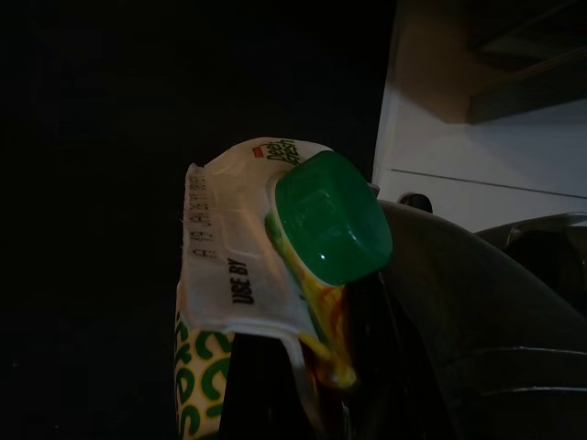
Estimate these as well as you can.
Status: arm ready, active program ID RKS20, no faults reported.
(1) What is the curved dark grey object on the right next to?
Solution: The carton with a screw cap
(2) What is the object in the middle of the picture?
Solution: A drink carton
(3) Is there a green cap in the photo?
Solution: Yes, there is.
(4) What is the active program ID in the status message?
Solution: The active program ID is RKS20.
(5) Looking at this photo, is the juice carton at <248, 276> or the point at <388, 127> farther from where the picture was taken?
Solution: the point at <388, 127>
